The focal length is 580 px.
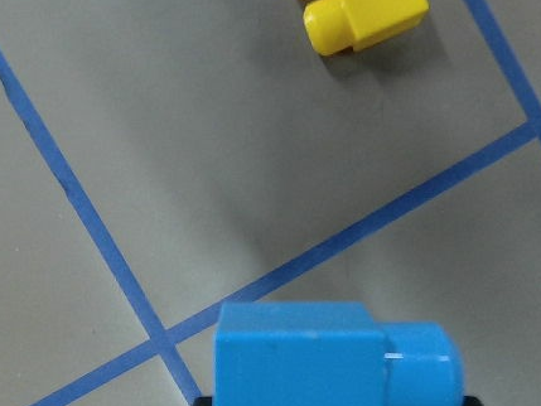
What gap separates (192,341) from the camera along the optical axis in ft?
1.090

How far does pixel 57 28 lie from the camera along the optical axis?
0.327m

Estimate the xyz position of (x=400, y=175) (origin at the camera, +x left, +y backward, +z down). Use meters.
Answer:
(-0.071, -0.319, -0.015)

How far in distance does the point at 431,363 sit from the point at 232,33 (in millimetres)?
238

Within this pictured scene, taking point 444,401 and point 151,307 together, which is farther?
point 151,307

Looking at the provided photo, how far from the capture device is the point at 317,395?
4.87 inches

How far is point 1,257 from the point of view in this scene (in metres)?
0.336

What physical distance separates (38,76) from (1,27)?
0.109 feet

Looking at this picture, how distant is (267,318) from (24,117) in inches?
9.78

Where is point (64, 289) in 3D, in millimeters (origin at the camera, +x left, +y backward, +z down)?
(116, -335, 49)

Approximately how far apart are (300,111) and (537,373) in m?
0.198

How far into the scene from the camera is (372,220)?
32.1cm

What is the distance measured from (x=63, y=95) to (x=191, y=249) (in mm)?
110

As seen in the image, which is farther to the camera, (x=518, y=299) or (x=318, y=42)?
(x=518, y=299)

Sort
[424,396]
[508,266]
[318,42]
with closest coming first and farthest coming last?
[424,396]
[318,42]
[508,266]

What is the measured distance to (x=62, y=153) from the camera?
0.331 m

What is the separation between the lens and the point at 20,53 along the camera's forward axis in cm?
32.9

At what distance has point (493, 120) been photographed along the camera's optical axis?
31.4 cm

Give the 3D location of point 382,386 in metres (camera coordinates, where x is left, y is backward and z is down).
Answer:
(-0.024, -0.124, 0.039)

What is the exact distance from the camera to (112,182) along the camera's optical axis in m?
0.330

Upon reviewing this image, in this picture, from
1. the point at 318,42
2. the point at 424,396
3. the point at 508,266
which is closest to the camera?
the point at 424,396

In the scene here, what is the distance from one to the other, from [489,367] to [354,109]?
16.3 cm

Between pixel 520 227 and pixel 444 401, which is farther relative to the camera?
pixel 520 227
